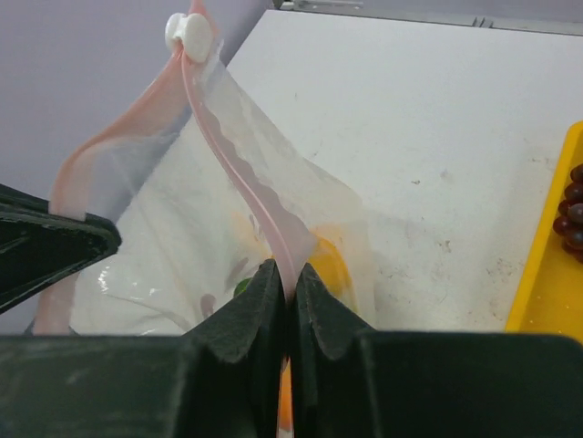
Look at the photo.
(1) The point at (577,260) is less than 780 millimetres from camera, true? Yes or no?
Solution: Yes.
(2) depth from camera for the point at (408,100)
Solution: 581 millimetres.
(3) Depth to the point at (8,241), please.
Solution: 167 millimetres.
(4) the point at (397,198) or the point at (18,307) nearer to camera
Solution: The point at (397,198).
